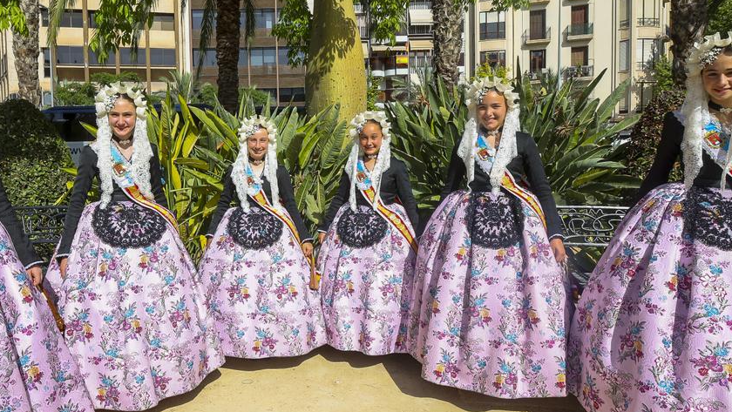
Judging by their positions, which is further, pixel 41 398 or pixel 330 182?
pixel 330 182

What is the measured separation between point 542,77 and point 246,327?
218 inches

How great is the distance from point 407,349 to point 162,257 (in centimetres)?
189

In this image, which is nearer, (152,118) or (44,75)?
(152,118)

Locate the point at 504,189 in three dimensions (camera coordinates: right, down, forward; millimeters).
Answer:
(891, -111, 3906)

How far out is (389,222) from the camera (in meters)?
4.48

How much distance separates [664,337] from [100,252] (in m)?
3.17

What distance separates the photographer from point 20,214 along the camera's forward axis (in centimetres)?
524

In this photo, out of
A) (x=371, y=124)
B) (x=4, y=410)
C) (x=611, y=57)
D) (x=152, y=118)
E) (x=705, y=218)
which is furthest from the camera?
(x=611, y=57)

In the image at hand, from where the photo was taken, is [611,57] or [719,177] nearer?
[719,177]

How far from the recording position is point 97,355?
3.38 m

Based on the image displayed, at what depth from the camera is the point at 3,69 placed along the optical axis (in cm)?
4827

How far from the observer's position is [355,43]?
722 cm

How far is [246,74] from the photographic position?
148 feet

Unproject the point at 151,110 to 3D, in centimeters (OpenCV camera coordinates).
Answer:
(-237, -106, 621)

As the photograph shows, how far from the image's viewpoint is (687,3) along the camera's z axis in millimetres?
10379

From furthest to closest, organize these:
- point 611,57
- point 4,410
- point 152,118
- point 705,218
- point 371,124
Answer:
1. point 611,57
2. point 152,118
3. point 371,124
4. point 705,218
5. point 4,410

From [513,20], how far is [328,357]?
40026mm

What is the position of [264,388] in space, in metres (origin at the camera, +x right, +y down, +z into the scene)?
(-0.73, 1.29, 4.11)

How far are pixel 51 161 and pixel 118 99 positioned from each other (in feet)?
9.64

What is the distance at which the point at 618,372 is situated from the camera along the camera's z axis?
126 inches

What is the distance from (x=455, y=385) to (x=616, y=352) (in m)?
1.02

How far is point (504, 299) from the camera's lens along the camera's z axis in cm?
368
